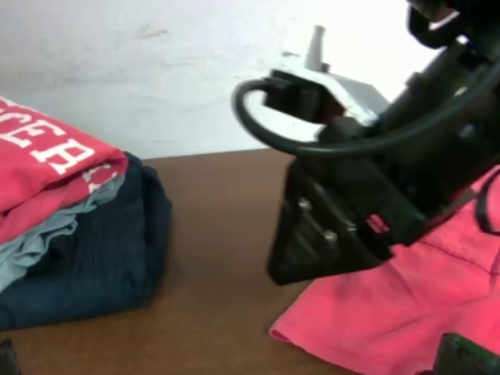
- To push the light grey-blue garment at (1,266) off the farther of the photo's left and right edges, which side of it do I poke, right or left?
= left
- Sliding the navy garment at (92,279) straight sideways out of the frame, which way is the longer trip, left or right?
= right
